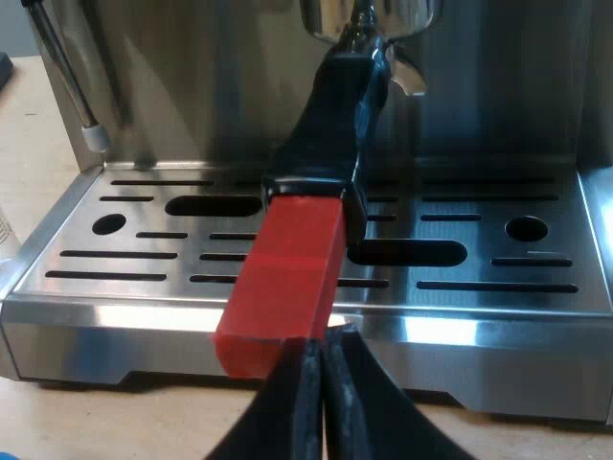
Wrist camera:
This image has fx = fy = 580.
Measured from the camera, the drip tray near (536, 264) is 26.4 cm away.
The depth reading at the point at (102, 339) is 28.0 cm.
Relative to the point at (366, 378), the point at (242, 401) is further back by 20.7 cm.
